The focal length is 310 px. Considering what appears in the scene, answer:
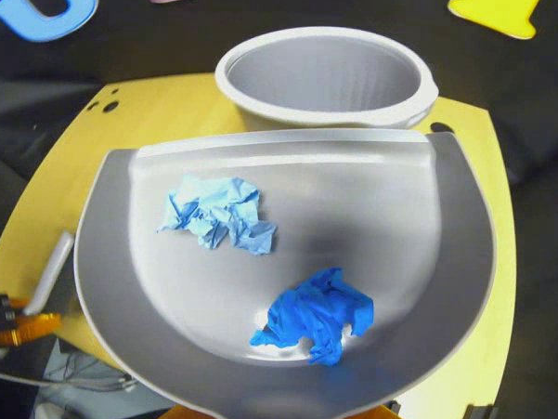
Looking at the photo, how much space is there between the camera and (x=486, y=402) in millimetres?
258

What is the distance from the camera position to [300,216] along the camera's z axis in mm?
165

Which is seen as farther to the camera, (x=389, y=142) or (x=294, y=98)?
(x=294, y=98)

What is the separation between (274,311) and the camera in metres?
0.140

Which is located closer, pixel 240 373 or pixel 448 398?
pixel 240 373

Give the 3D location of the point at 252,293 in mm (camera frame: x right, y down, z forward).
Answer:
(-14, 50, 150)

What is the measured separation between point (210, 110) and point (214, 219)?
0.559 meters

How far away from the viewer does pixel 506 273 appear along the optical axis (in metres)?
0.353

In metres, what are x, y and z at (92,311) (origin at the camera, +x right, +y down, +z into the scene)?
(-0.086, 0.050, 0.108)

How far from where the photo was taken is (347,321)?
13.5 cm

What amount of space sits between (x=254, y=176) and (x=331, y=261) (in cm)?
7.3

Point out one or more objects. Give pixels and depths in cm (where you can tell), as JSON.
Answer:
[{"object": "yellow tabletop", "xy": [143, 131], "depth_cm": 63.7}, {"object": "pale blue paper wad", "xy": [219, 212], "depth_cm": 16.7}, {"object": "garbage bin", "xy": [327, 76], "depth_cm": 36.1}, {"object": "dustpan", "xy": [282, 278], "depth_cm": 15.2}, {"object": "darker blue paper wad", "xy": [318, 312]}]

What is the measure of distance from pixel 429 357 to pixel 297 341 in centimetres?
6.5

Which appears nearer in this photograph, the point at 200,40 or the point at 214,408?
the point at 214,408

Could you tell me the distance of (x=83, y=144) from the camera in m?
0.652

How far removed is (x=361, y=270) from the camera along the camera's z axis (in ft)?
0.492

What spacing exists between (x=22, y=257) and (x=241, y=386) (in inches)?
27.53

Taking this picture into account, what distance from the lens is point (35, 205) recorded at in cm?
56.4
